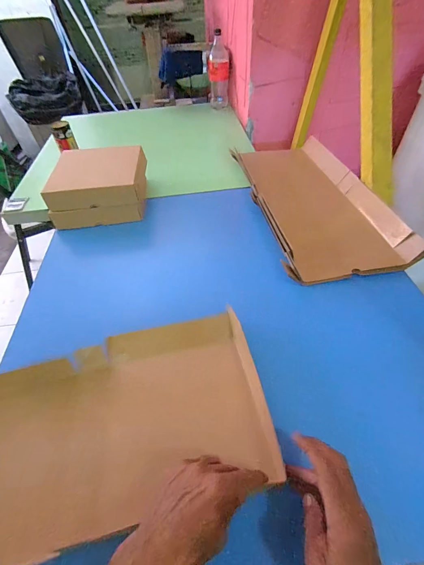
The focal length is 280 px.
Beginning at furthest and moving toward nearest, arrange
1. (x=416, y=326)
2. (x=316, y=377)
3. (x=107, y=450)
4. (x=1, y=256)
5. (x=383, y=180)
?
1. (x=1, y=256)
2. (x=316, y=377)
3. (x=383, y=180)
4. (x=416, y=326)
5. (x=107, y=450)

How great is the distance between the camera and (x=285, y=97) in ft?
3.436

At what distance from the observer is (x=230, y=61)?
122.8 cm

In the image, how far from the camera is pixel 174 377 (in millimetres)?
464

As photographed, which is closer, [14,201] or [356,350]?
[356,350]

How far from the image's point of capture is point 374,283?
646mm

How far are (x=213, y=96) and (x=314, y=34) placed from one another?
503 millimetres

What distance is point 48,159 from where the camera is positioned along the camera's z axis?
1036mm

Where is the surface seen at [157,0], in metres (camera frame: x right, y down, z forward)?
(-0.276, -1.429, 1.397)

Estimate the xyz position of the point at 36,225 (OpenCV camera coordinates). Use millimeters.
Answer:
(-811, -266, 1278)

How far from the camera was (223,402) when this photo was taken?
0.430 m

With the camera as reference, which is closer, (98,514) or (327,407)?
(98,514)

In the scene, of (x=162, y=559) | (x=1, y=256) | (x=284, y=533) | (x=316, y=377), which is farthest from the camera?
(x=1, y=256)

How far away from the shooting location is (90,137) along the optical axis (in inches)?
53.71

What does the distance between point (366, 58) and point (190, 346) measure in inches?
30.76

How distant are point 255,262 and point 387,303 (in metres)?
0.388

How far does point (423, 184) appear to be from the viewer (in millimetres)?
1063

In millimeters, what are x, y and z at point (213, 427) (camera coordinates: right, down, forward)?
(2, 216, 412)

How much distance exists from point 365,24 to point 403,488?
1.045 m

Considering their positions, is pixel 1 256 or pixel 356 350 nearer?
pixel 356 350

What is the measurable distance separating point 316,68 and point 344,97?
0.185 meters

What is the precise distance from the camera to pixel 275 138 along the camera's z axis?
3.739ft

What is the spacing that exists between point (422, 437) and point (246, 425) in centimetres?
39.8
